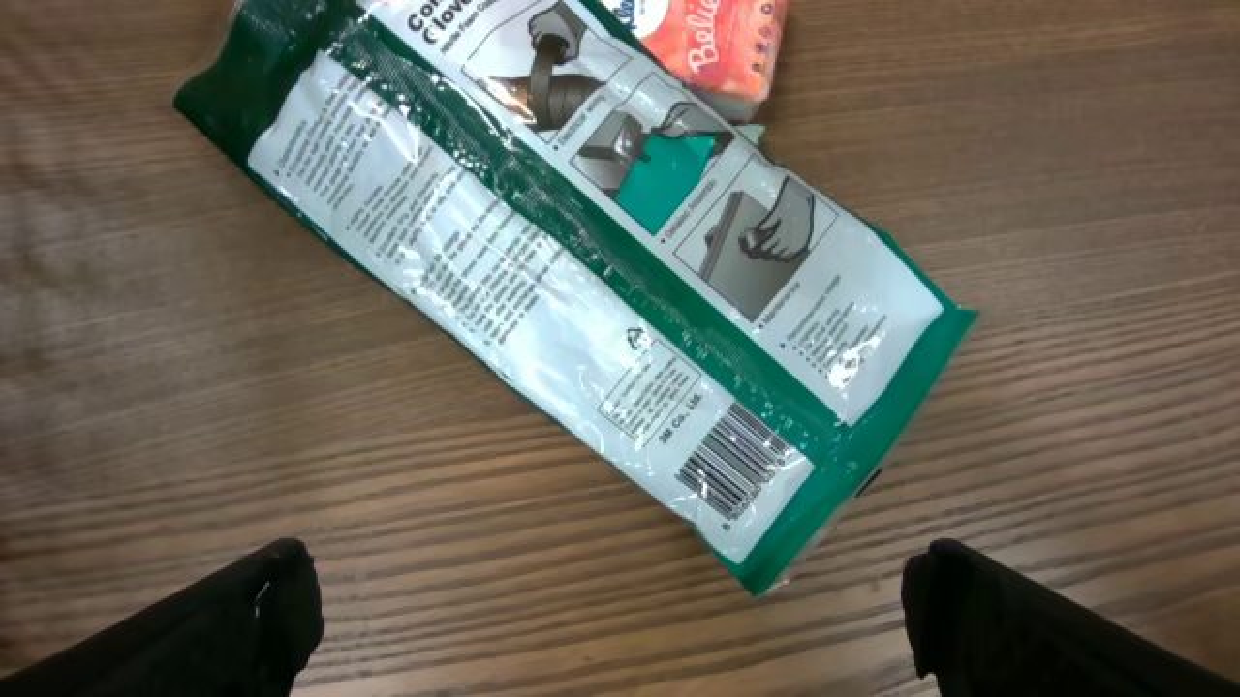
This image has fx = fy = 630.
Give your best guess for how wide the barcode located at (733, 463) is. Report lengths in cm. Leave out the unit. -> 3.6
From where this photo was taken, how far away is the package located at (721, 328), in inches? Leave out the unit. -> 8.9
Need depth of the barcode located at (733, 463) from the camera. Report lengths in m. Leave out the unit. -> 0.232
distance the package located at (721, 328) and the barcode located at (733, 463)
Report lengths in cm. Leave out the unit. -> 5.0
